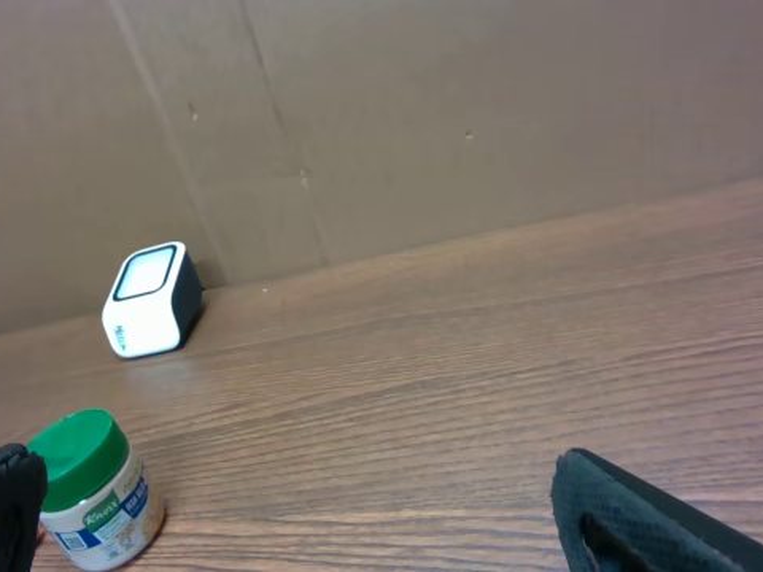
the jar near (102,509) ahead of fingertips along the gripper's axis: 15.1 cm.
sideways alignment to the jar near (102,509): Left 12.4 cm.
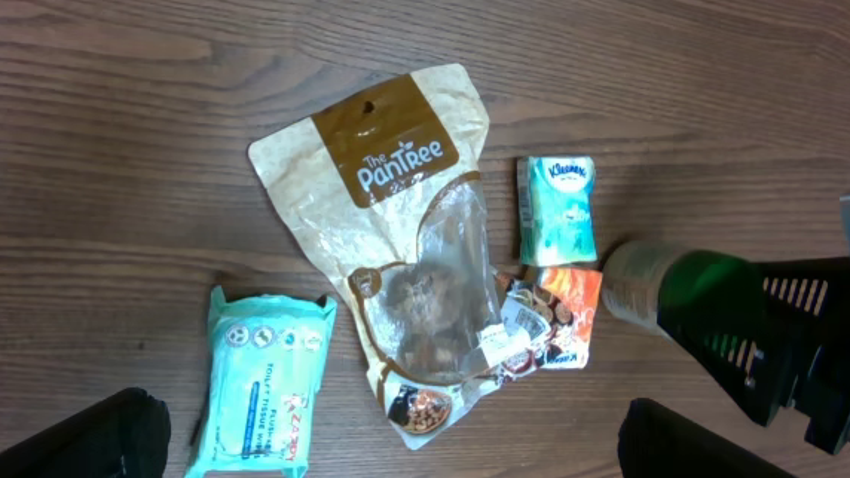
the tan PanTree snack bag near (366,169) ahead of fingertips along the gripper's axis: 20.6 cm.
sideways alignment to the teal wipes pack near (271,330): Left 7.2 cm.
